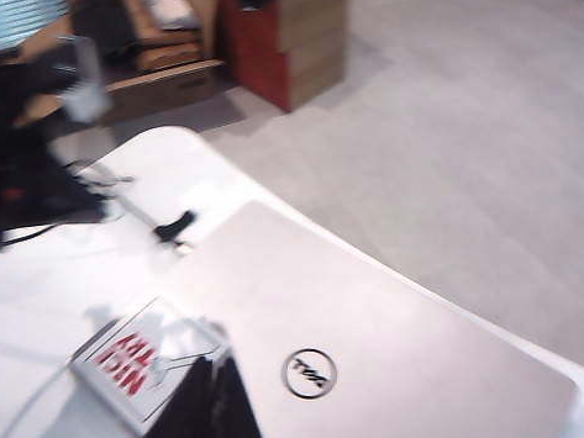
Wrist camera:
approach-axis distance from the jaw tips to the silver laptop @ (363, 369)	223 mm.
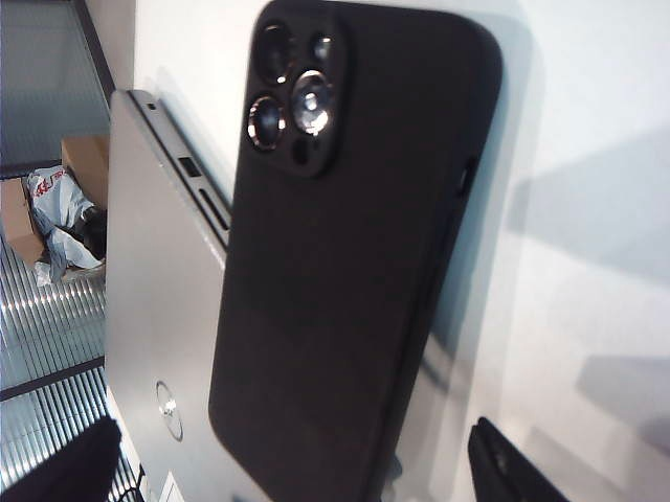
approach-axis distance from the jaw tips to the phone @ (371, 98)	60 mm.
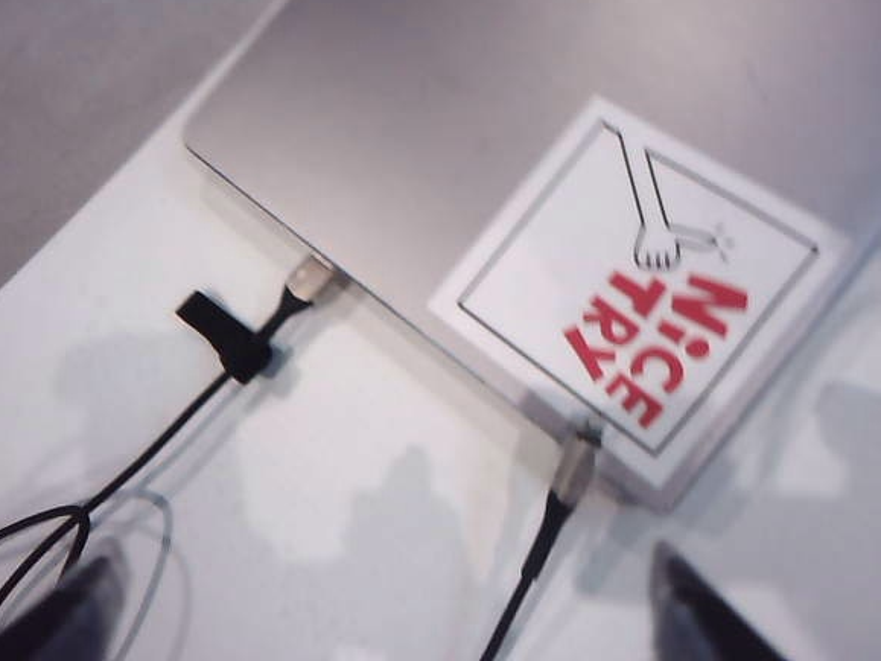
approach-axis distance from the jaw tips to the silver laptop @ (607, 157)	154 mm.
